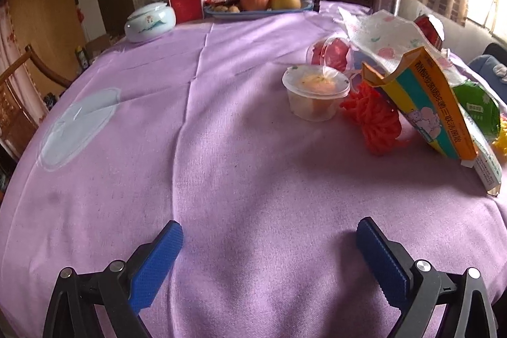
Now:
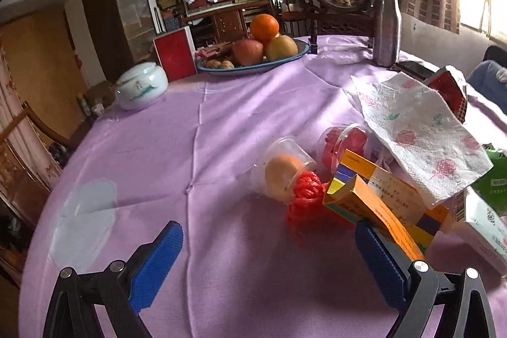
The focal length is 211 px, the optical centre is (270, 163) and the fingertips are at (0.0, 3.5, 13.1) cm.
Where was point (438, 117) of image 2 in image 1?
[414, 41]
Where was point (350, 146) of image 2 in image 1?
[335, 53]
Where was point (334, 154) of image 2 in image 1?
[321, 56]
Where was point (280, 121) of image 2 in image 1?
[278, 46]
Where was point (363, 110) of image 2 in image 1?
[349, 34]
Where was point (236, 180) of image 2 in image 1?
[235, 76]
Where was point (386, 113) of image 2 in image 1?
[368, 37]
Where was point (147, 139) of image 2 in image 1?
[153, 58]
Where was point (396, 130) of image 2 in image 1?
[377, 48]
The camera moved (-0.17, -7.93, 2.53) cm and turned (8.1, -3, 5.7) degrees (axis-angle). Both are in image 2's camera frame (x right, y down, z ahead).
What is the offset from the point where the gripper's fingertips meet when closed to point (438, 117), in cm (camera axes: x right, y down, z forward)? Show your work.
Match in image 1: (414, 41)
Lens distortion: too large to triangulate
Depth by eye ~ 14.4 cm
Right of the camera ~ 15.4 cm
Down from the camera ~ -4.2 cm
Offset = (right, down, depth) - fingertips = (15.4, -4.2, 14.4) - (0.0, 3.5, 13.1) = (15.4, -7.7, 1.3) cm
Between the fingers? no
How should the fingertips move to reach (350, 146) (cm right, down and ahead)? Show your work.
Match in image 1: (335, 53)
Lens distortion: too large to triangulate
Depth by eye ~ 17.4 cm
Right of the camera ~ 7.0 cm
Down from the camera ~ -1.4 cm
Offset = (right, down, depth) - fingertips = (7.0, -1.4, 17.4) - (0.0, 3.5, 13.1) = (7.0, -4.9, 4.3) cm
Between the fingers? no
